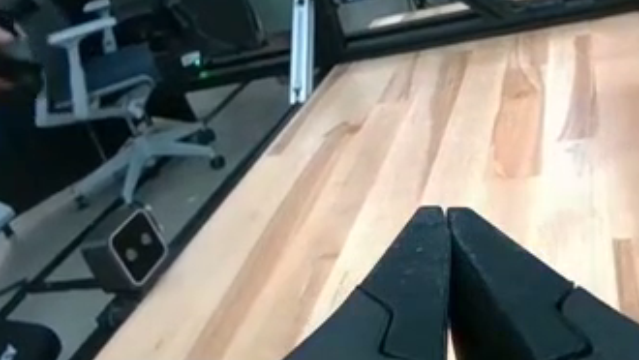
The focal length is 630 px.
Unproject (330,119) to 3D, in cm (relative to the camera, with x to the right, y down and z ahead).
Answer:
(1.3, -6.5, 66.4)

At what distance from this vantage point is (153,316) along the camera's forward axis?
1.466 ft

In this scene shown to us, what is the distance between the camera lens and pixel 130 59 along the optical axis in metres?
2.767

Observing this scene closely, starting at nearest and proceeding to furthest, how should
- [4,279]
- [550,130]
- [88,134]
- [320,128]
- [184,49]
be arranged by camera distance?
[550,130] → [320,128] → [184,49] → [4,279] → [88,134]

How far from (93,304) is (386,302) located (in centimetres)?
236.9

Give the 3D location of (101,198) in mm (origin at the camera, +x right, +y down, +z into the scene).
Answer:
(-1020, 80, 3151)

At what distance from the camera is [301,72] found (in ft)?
2.480

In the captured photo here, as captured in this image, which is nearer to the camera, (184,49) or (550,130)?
(550,130)

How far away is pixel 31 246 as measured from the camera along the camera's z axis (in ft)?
9.502

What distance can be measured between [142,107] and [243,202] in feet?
7.596

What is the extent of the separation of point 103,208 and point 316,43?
241.5 centimetres

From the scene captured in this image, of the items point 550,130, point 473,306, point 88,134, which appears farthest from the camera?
point 88,134

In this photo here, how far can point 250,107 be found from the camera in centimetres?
352.7

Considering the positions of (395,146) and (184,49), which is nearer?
(395,146)

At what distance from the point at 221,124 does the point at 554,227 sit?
3124 mm

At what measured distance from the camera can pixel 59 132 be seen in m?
3.178

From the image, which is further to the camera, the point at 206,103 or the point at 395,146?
the point at 206,103

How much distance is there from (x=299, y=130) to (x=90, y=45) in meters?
2.359

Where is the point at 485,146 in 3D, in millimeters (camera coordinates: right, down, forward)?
(135, -28, 503)

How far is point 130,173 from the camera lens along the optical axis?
9.941 ft

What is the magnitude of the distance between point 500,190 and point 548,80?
18.9cm

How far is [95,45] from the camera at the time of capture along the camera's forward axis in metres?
2.782

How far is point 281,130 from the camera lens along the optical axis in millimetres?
679
